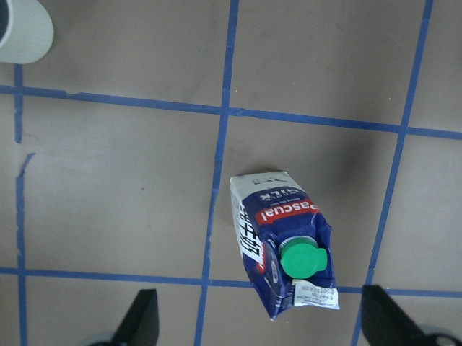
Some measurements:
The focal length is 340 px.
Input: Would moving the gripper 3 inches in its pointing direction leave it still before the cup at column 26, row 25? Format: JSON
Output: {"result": true}
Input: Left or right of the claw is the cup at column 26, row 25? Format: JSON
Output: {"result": "left"}
